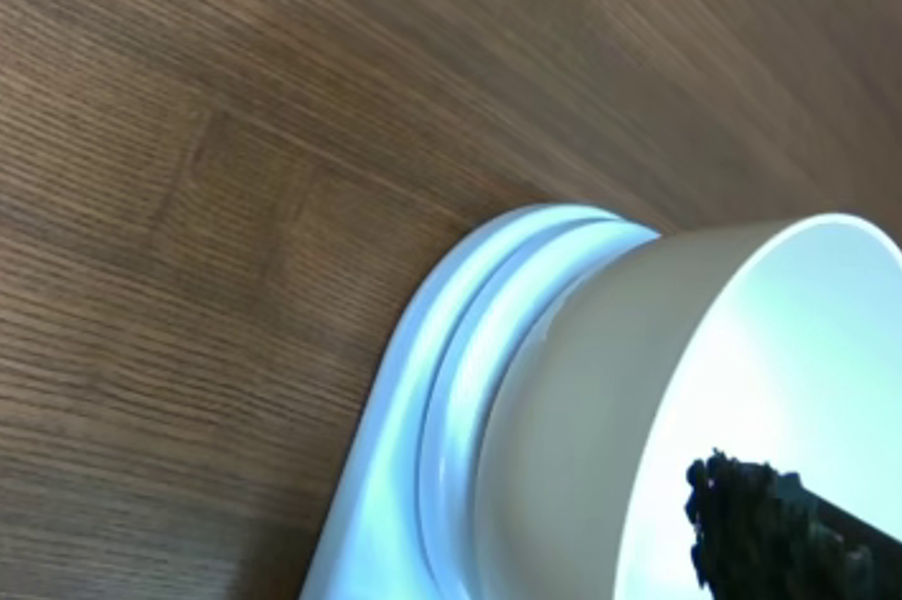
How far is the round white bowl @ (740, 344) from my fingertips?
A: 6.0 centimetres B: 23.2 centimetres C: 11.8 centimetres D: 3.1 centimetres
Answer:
B: 23.2 centimetres
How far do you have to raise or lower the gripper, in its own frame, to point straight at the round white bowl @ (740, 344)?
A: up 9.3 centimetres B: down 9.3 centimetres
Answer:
B: down 9.3 centimetres
